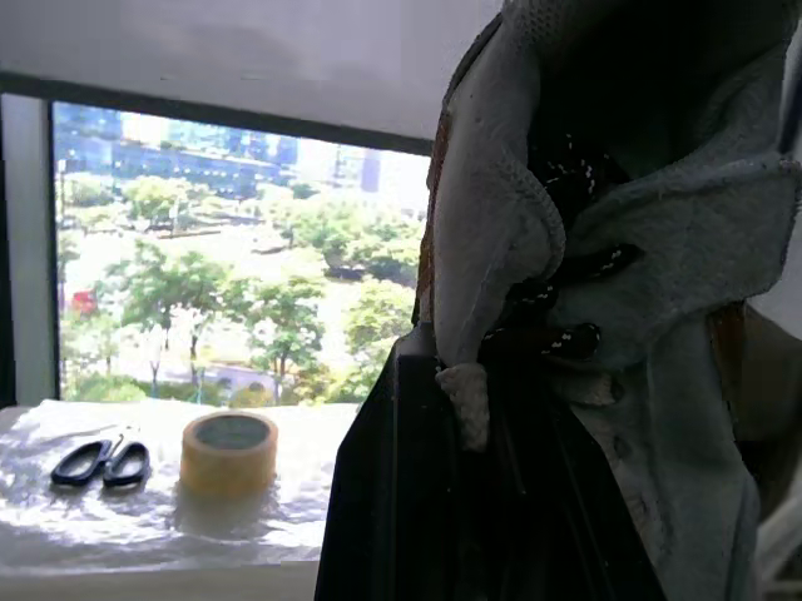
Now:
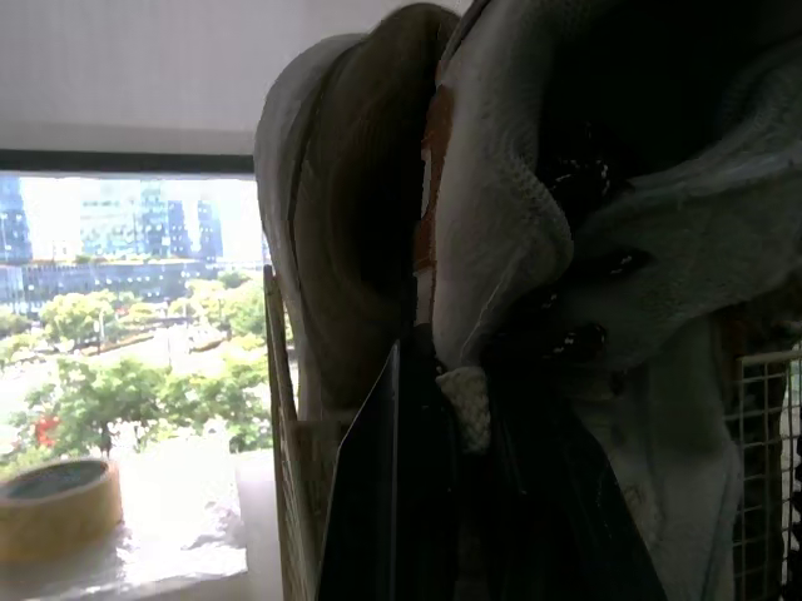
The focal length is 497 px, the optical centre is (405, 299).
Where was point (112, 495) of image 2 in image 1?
[273, 455]
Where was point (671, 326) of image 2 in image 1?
on the gripper
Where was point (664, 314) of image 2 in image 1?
on the gripper
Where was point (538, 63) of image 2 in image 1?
on the gripper
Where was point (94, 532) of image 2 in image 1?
[257, 484]
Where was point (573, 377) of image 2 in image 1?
on the gripper
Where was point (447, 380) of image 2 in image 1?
on the gripper
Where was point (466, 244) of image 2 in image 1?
moved
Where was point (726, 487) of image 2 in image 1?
on the gripper
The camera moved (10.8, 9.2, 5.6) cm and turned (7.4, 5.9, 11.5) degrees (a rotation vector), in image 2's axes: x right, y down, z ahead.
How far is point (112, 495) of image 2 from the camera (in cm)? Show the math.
Match in image 1: (273, 455)
Lens distortion: small
Without the rotation = (273, 455) rotated by (-7.4, -5.9, -11.5) degrees = (252, 566)
Disparity in x = 252 - 112 = 140 px
Pixels from centre = 252 - 405 = -153 px
Depth = (focal length · move right - pixels from centre · move ahead) / disparity = (497 · 10.8 - (-153) · 5.6) / 140 = (5367.6 - (-856.8)) / 140 = 6224.4 / 140 = 44.5 cm
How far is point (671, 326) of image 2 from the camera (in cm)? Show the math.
Match in image 1: it moves with the camera, so can't triangulate
Depth ≈ 7.6 cm
